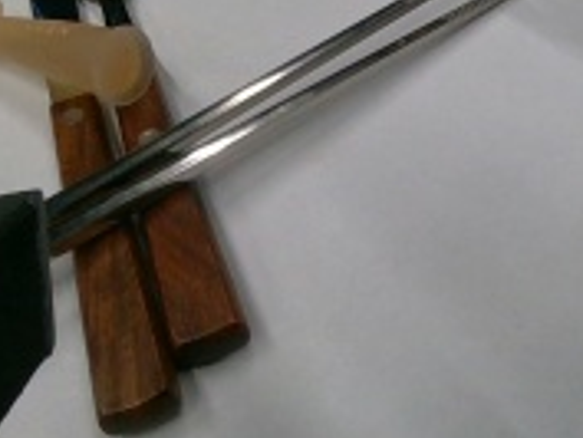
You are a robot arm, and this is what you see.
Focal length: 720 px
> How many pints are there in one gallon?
Eight pints.
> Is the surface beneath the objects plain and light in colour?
Yes, the surface is plain and light in colour.
> Give me the depth of the spot at 1,27. [cm] Number only.
20.6
> How far away does point 24,87 sit from the point where this was shot? [cm] Number only.
21.7
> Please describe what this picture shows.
Two slender, shiny metal rods extend from a dark piece at the left edge across a pair of brown wooden handles, with a pale, rounded, translucent object near the top left, all above a whitish surface.
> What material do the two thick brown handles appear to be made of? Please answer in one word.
Wood
> Depth estimate for the spot at 281,103, please. [cm] Number only.
19.0
> I want to know how far point 518,189 is from the camera. [cm] Number only.
16.5
